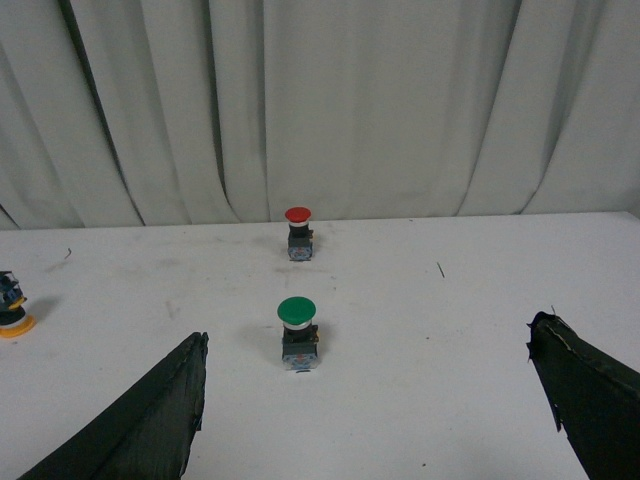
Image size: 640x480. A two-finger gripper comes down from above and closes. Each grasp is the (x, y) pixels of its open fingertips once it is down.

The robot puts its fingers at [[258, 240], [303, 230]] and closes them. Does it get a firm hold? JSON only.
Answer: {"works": false, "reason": "finger_hits_object"}

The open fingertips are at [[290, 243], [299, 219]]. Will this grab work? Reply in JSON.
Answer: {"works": true}

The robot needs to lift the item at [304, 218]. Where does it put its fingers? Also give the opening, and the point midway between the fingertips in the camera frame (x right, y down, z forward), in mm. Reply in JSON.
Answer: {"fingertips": [[279, 232], [318, 229]], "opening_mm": 57, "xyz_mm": [-33, -21, 592]}

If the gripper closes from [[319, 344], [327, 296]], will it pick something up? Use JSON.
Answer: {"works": false, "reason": "slips"}

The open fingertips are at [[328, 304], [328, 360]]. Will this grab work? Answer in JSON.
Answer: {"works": false, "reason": "slips"}

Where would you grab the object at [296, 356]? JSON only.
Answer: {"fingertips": [[270, 331], [327, 330]]}

